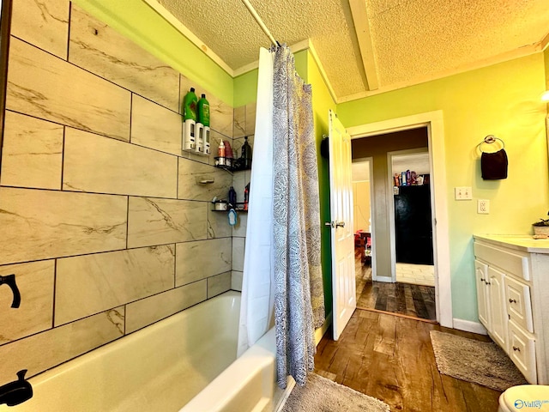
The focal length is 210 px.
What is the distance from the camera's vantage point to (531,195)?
5.69 feet

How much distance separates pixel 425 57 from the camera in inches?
72.6

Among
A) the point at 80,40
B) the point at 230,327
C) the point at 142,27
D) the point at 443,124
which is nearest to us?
the point at 80,40

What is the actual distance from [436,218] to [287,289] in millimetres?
1720

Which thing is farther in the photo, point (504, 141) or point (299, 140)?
point (504, 141)

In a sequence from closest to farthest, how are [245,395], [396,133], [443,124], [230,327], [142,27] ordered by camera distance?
[245,395] < [142,27] < [230,327] < [443,124] < [396,133]

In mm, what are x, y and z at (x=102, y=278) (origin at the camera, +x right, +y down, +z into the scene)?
(-846, 357, 1055)

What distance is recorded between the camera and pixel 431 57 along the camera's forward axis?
6.05ft

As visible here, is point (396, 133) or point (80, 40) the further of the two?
point (396, 133)

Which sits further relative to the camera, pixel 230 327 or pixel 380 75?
pixel 380 75

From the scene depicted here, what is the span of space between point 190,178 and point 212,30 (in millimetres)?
1078

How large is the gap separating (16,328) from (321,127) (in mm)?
2213

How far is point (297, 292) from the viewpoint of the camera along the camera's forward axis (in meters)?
1.09

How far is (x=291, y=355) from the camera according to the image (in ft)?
3.58

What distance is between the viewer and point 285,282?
1.06 m

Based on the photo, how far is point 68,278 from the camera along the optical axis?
37.1 inches

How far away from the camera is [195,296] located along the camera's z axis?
5.02ft

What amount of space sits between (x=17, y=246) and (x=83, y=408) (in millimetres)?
724

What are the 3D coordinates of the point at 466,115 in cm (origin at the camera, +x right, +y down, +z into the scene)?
(174, -82, 195)

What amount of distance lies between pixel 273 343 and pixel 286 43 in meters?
2.08

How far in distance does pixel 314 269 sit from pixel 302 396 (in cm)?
71

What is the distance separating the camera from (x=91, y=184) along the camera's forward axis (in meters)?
1.02

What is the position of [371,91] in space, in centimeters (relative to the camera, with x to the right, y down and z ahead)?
(104, -124, 232)
